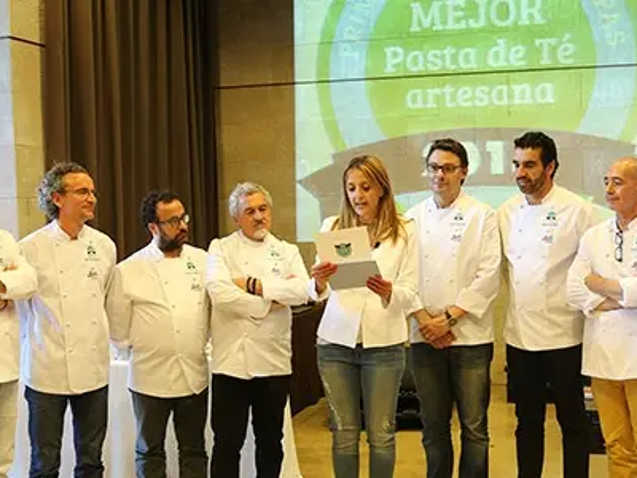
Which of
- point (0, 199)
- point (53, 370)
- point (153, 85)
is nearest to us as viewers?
point (53, 370)

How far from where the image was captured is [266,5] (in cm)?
702

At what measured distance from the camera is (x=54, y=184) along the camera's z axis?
339 cm

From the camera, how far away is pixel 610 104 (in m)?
6.36

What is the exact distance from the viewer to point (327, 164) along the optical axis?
22.8 feet

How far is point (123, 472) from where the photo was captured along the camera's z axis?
3.95 metres

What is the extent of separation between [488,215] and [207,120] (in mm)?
3938

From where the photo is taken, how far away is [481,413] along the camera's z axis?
344 cm

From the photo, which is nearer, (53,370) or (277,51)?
(53,370)

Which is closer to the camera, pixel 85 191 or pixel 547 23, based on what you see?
pixel 85 191

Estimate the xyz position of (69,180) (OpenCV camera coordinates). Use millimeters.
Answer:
(-902, -210, 3375)

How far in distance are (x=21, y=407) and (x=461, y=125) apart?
3858 mm

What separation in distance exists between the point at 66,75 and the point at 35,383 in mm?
2525

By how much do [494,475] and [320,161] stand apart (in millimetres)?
3186

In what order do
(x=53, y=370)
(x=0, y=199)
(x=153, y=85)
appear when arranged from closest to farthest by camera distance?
(x=53, y=370), (x=0, y=199), (x=153, y=85)

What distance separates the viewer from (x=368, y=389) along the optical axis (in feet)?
10.8

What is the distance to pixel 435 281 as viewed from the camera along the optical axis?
3477 mm

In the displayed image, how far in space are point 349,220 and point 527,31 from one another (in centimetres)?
364

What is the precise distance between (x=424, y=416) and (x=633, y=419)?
755mm

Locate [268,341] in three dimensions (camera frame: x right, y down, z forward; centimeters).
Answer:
(-19, 38, 343)

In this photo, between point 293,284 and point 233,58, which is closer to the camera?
point 293,284

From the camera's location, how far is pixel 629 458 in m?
3.36

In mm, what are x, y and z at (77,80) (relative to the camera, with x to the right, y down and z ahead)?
(-1413, -929, 5463)
